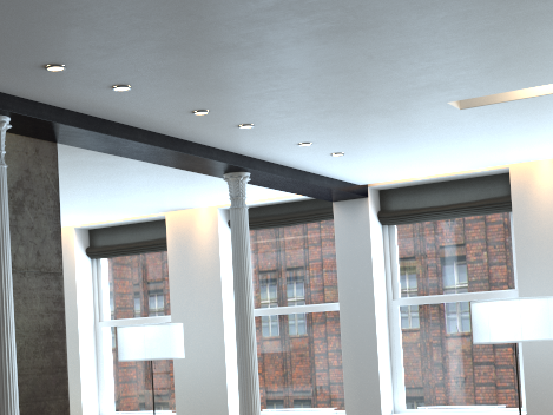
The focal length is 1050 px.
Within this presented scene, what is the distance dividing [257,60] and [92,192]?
14.8 feet

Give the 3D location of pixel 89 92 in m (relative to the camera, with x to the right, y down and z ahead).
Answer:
(-1.11, -0.68, 6.22)

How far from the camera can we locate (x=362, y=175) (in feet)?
32.8

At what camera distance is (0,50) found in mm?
5262

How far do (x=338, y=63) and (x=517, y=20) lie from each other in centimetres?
102

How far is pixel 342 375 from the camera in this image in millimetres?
11116

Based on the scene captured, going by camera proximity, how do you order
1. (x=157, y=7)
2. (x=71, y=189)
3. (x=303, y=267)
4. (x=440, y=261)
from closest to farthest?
(x=157, y=7), (x=71, y=189), (x=440, y=261), (x=303, y=267)

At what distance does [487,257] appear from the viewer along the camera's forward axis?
34.6 ft

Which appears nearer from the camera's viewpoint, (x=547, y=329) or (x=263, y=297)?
(x=547, y=329)

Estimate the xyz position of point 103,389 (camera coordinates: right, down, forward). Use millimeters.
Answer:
(-2118, 2227, 12568)

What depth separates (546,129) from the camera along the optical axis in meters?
8.37

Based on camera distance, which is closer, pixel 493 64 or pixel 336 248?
pixel 493 64

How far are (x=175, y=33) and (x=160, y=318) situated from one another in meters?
7.41

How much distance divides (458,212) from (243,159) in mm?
2920

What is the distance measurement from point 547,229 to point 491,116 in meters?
2.55

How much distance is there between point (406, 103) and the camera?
7.12 meters

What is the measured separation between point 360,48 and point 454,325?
5432 mm

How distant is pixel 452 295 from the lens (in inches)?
420

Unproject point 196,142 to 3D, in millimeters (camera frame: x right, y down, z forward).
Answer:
(-605, -489, 7911)

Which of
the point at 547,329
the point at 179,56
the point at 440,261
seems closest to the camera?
the point at 179,56

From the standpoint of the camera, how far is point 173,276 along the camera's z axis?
11.8 meters

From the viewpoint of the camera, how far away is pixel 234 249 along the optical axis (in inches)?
344

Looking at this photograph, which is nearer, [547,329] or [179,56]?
[179,56]
